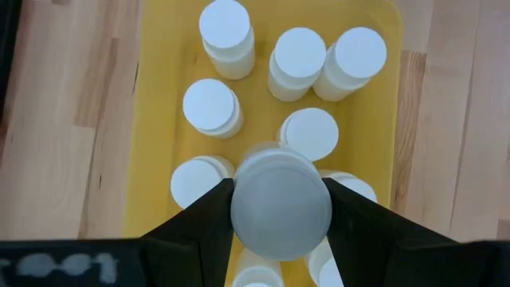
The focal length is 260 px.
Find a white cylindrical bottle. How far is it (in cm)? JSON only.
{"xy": [356, 54], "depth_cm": 17.3}
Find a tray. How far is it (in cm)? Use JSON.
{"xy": [176, 64], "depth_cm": 24.9}
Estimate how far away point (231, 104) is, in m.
0.17
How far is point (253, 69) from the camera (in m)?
0.25
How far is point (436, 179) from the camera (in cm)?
24.2
